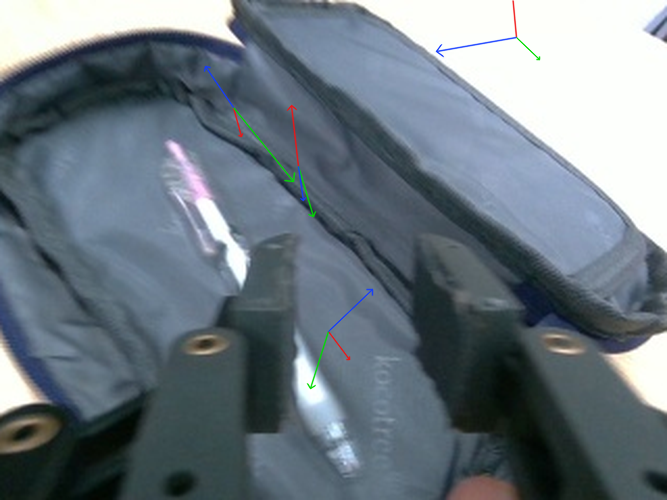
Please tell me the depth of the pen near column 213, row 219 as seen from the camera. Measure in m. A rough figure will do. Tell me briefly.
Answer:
About 0.18 m.
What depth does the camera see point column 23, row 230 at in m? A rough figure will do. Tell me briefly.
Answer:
0.15 m.
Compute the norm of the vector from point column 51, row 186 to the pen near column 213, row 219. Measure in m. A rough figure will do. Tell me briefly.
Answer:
~0.06 m
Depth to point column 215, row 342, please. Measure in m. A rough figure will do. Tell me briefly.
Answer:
About 0.07 m.
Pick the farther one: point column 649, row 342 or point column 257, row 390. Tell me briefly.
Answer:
It would be point column 649, row 342.
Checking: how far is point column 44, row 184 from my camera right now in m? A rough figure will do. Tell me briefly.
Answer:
Estimated at 0.17 m.
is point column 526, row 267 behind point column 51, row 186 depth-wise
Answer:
nope
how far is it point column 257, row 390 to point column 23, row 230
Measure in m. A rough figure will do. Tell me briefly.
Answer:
Around 0.13 m, point to point.
